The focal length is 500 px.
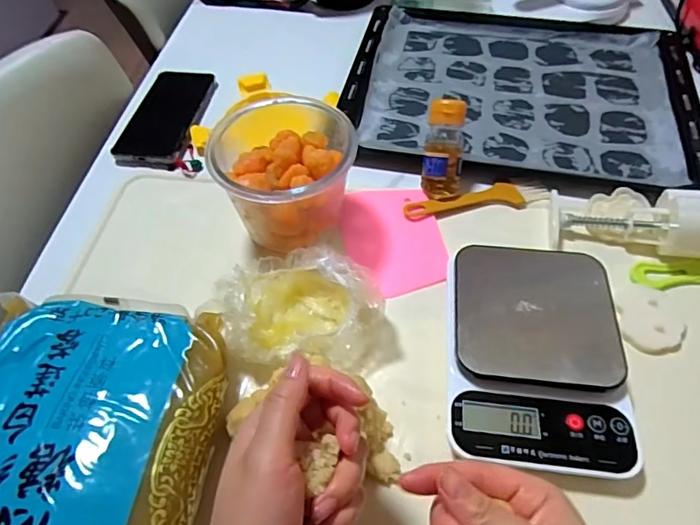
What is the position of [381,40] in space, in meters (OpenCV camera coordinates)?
(0.040, -0.291, 0.659)

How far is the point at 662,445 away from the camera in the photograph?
37.6cm

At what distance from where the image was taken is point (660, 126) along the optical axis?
55.8 cm

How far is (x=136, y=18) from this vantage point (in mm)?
658

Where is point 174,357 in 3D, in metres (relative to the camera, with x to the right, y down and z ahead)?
(-0.129, 0.070, 0.366)

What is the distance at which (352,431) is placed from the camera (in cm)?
27.3

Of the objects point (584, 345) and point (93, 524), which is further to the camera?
point (584, 345)

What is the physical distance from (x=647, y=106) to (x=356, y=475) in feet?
1.787

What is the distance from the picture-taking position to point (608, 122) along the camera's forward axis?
0.577 m

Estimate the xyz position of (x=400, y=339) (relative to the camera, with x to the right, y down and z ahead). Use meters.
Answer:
(0.043, 0.066, 0.429)

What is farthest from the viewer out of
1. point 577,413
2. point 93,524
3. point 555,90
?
point 555,90

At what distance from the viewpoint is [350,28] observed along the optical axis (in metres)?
0.739

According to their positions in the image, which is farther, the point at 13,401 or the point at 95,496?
the point at 13,401

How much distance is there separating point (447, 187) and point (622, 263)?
172 mm

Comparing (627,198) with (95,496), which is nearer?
(95,496)

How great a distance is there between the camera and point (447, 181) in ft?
1.629

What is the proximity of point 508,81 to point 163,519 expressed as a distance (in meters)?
0.589

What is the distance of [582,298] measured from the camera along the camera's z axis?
40.3 centimetres

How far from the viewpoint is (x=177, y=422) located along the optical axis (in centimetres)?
33.7

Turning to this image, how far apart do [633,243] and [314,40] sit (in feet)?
1.700

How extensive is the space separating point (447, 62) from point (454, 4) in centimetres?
16.8

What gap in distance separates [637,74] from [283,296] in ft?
1.712

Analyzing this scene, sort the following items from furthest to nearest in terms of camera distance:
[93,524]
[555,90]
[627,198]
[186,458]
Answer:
1. [555,90]
2. [627,198]
3. [186,458]
4. [93,524]
